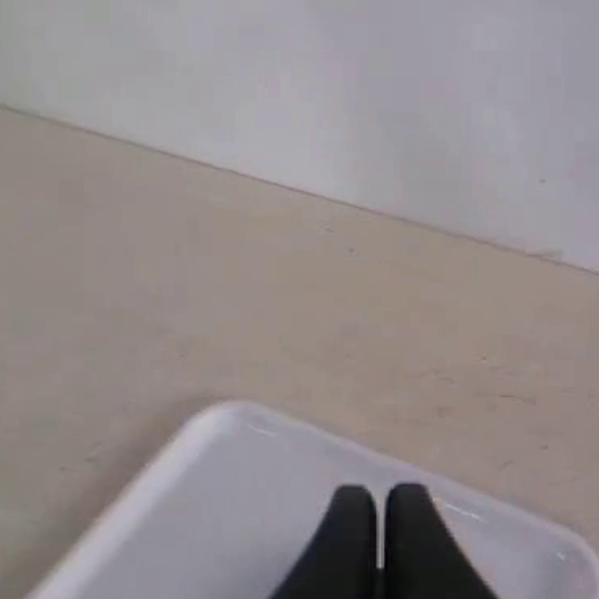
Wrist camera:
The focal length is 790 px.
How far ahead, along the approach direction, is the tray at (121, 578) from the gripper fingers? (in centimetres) 25.8
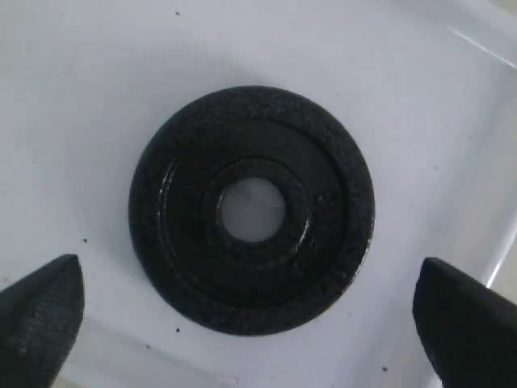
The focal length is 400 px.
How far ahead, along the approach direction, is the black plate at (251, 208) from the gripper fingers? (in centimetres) 4.5
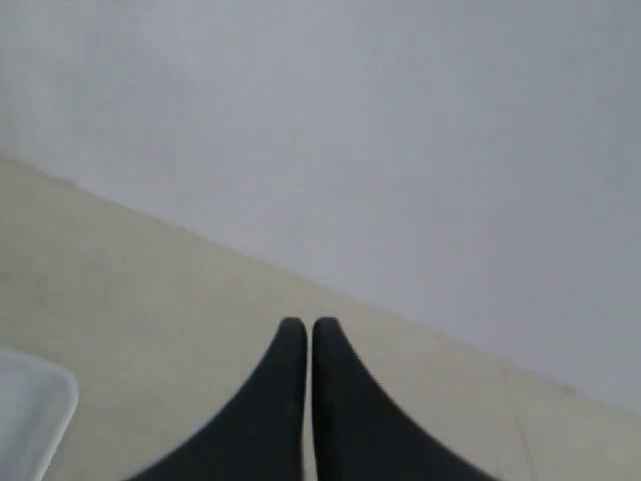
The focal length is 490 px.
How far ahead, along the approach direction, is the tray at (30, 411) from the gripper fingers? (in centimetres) 20.2
